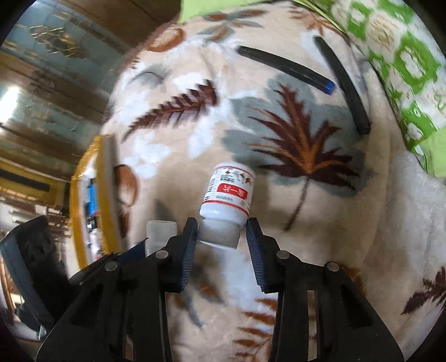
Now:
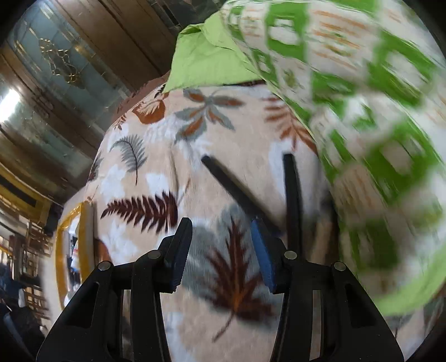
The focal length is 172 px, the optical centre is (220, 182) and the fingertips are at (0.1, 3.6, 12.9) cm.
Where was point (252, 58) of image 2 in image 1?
out of view
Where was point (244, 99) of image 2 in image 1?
[266, 8]
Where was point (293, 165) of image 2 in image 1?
[325, 42]
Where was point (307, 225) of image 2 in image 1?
[354, 79]
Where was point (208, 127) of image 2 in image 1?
[236, 30]
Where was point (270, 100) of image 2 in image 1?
[291, 7]
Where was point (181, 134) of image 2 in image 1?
[208, 39]
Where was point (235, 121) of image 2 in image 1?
[262, 22]
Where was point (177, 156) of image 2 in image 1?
[208, 53]
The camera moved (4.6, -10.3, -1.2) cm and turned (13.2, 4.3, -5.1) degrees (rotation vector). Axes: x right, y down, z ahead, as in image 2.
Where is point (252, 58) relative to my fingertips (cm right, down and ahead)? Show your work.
Same point in image 1: out of view, so can't triangulate
Depth by eye ~ 14.3 cm
Right of the camera ~ 3.4 cm
Down from the camera ~ -13.0 cm
From the fingertips = (right, down, depth) - fingertips = (3.4, -13.0, 14.3) - (0.1, 3.6, 12.9) = (3.3, -16.6, 1.4) cm
Is that point where the fingertips would close? no
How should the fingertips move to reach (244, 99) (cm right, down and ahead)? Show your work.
Same point in image 1: (266, 8)
Lens distortion: too large to triangulate
Depth by eye ~ 24.2 cm
Right of the camera ~ 3.6 cm
Down from the camera ~ -12.8 cm
From the fingertips = (right, down, depth) - fingertips = (3.6, -12.8, 24.2) - (0.1, 3.6, 12.9) = (3.5, -16.4, 11.3) cm
Is that point where the fingertips would close? no
